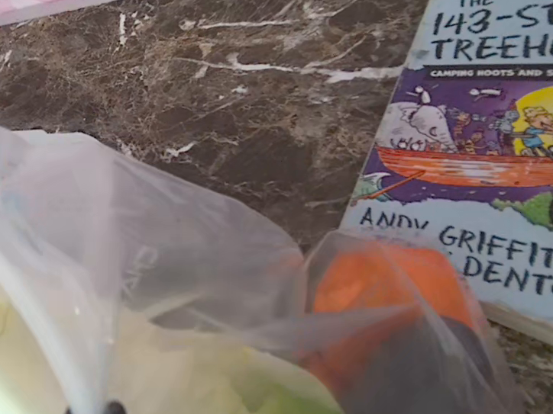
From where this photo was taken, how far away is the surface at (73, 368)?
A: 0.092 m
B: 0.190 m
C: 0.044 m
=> A: 0.092 m
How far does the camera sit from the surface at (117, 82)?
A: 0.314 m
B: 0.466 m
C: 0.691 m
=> B: 0.466 m
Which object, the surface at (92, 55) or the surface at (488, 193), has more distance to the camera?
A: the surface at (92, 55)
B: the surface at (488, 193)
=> A: the surface at (92, 55)
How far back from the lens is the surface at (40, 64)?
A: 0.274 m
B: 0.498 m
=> B: 0.498 m
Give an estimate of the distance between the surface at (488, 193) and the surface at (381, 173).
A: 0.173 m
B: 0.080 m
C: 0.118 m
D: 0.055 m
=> D: 0.055 m
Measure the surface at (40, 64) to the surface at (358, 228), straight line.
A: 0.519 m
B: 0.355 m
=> B: 0.355 m
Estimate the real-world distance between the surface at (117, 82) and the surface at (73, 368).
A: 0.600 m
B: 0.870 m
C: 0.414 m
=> C: 0.414 m
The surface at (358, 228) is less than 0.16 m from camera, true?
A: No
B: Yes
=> A: No
